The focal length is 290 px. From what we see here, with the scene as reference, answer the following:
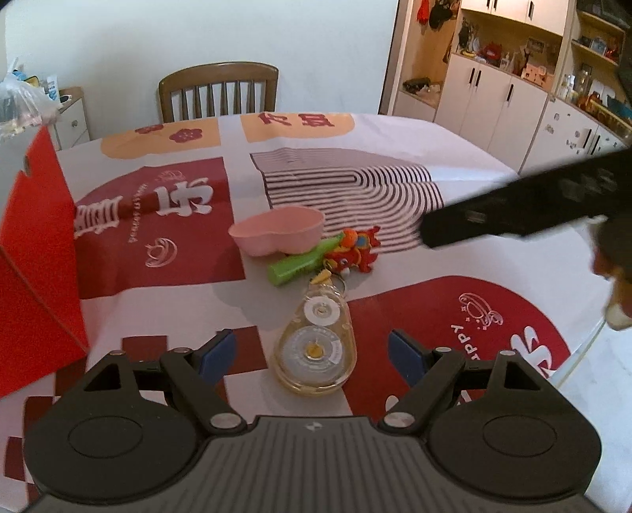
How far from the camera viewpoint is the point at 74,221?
0.232m

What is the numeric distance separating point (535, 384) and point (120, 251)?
279 mm

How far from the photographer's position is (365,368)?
6.93 inches

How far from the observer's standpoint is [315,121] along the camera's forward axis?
47.9 centimetres

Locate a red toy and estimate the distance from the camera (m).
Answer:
(355, 250), 0.227 m

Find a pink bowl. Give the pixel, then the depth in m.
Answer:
[276,233], 0.211 m

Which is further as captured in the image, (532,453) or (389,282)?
(389,282)

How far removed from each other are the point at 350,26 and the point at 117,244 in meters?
1.209

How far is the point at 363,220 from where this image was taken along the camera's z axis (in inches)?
11.04

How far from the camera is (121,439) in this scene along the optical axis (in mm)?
44

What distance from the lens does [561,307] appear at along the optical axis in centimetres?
22.6

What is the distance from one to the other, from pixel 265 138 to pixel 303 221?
233 mm

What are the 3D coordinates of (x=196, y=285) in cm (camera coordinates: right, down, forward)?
(-8.5, 1.7, 20.3)

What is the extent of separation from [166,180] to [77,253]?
0.426 feet

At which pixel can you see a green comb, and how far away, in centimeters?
[304, 262], 21.5 centimeters

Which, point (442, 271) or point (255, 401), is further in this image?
point (442, 271)

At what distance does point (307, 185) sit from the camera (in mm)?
305

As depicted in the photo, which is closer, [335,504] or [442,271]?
[335,504]

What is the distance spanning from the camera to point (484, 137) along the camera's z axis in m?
1.811

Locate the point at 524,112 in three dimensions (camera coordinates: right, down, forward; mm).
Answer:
(1428, -1015, 1424)

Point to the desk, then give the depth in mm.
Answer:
[493,252], 274 mm
